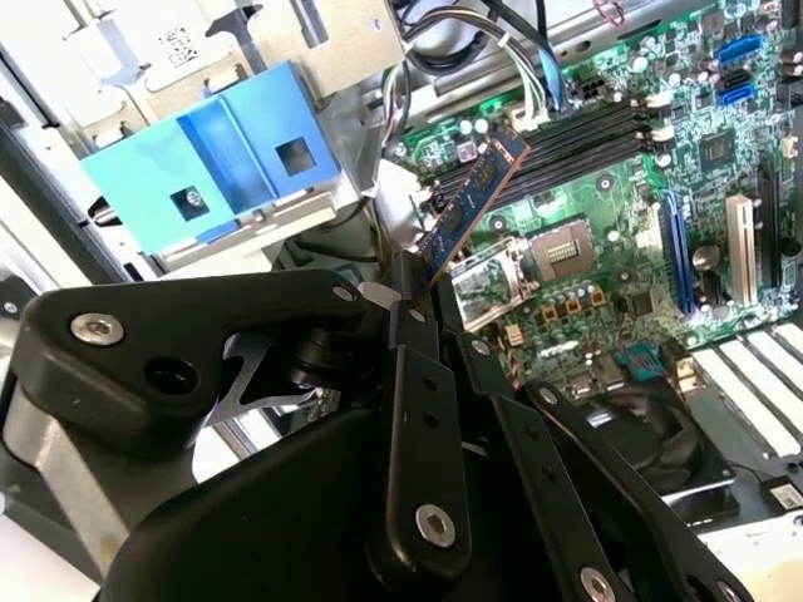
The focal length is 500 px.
To grasp the blue drive bracket at column 249, row 147, the gripper must open about 0.038 m.
Depth-wise, of the green motherboard at column 579, row 270 and the blue drive bracket at column 249, row 147, the nearer is the blue drive bracket.
The vector from the green motherboard at column 579, row 270 to the blue drive bracket at column 249, row 147 has a length of 0.267 m.
